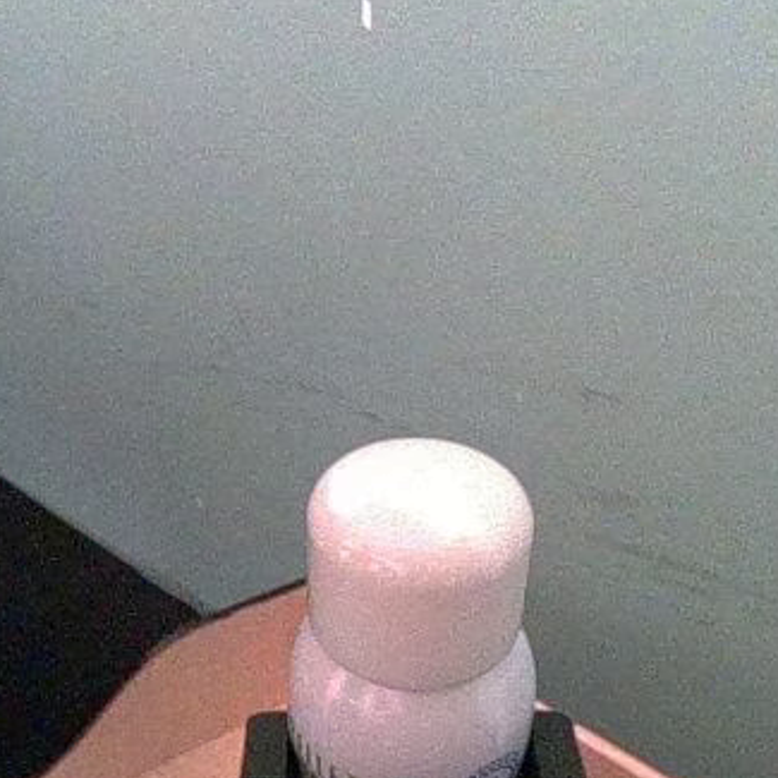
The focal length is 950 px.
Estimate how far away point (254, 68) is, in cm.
46.2
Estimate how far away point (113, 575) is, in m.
0.668
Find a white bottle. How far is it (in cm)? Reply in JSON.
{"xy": [410, 664], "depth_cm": 13.1}
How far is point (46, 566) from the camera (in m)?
0.680
